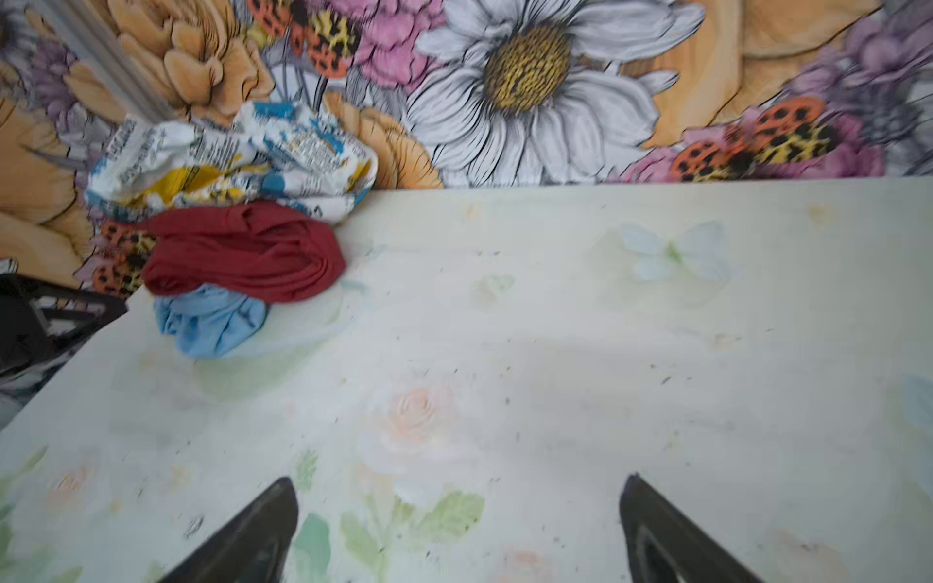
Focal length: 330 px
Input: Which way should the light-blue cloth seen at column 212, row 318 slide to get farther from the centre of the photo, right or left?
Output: Left
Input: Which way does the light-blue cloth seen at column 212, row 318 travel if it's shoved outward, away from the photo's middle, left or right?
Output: Left
